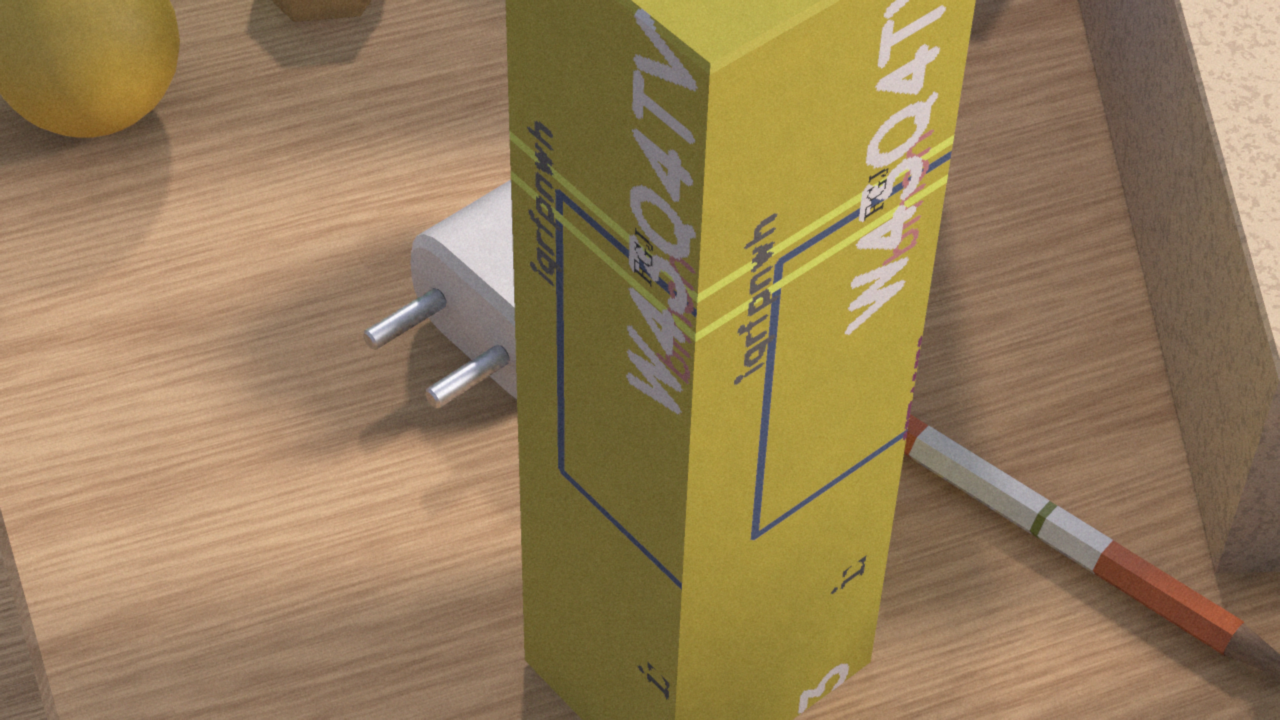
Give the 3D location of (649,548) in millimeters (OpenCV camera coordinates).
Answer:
(1, 28, 374)

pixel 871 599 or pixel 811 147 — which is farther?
pixel 871 599

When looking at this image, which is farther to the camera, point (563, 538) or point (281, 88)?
point (281, 88)

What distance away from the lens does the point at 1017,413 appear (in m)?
0.480

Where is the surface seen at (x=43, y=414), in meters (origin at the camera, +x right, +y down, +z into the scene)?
(-0.114, 0.010, 0.475)

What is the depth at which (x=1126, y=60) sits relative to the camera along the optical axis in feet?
1.690

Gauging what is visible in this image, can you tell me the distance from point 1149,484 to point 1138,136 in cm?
7.8

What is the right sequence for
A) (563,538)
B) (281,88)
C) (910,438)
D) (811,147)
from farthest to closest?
1. (281,88)
2. (910,438)
3. (563,538)
4. (811,147)

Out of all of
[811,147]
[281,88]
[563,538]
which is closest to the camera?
[811,147]

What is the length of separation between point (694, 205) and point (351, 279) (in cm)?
19.9

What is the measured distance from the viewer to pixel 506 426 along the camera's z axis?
18.73 inches

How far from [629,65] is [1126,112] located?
233 mm

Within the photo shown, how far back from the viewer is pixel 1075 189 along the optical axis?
1.707ft

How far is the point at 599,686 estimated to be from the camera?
1.371 ft

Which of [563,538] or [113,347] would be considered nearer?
[563,538]

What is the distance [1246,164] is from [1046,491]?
7.1 cm

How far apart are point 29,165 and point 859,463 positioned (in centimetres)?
21.6

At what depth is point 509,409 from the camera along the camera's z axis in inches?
18.84

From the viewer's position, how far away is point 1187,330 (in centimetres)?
47.1

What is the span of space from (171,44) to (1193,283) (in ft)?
0.691

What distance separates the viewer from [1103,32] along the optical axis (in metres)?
0.535

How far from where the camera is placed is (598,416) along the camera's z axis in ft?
1.198

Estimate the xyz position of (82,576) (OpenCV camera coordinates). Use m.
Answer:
(-0.101, 0.039, 0.451)
